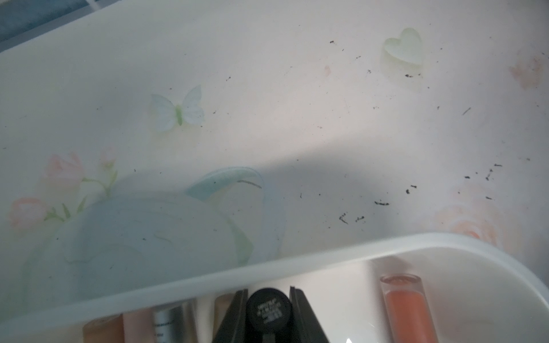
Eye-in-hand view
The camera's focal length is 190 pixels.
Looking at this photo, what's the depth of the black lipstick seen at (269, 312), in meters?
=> about 0.076 m
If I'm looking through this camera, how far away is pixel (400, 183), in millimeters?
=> about 141 mm
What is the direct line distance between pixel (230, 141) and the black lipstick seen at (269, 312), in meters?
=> about 0.109 m
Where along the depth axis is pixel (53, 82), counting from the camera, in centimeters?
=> about 15.6 cm
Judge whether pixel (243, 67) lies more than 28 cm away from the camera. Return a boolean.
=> false
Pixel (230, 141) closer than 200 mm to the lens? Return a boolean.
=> true
